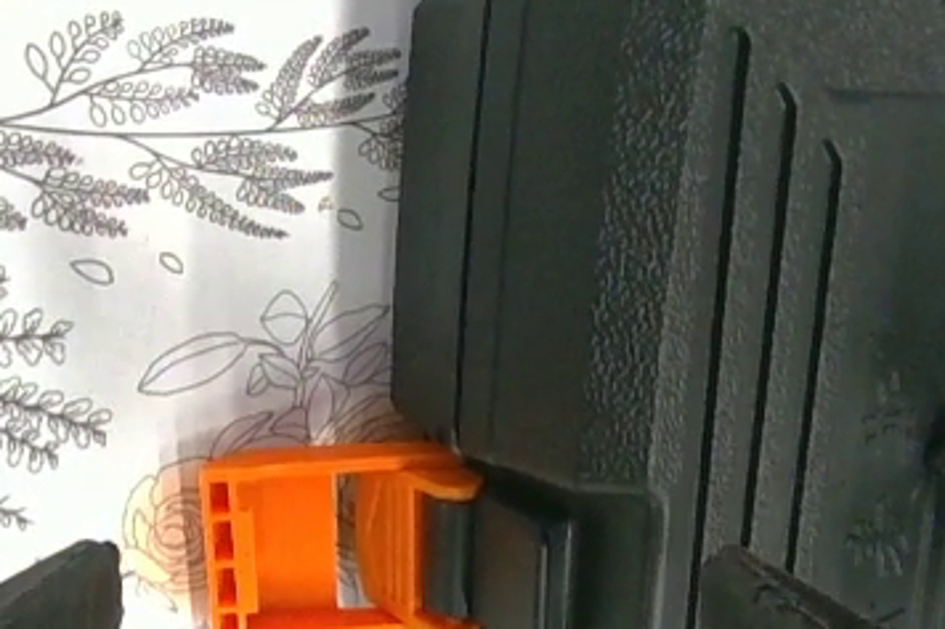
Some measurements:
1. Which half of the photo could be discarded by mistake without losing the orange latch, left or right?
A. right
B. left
A
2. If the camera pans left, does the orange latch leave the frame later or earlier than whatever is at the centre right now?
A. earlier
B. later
B
